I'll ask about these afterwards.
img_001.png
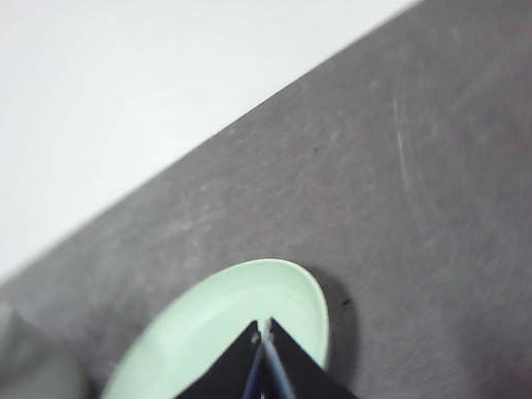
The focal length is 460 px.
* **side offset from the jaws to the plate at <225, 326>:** Left 0.03 metres.
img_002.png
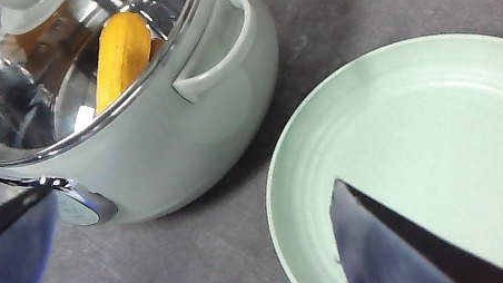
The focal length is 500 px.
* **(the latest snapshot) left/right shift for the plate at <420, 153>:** Right 0.14 metres.
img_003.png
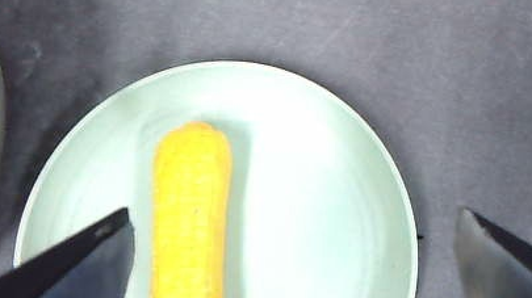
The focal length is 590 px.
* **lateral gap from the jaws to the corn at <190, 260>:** Left 0.05 metres.
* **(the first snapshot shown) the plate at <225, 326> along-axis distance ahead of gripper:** 0.20 metres.
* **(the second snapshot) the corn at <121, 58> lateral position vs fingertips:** Left 0.06 metres.
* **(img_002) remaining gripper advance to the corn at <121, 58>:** 0.27 metres.
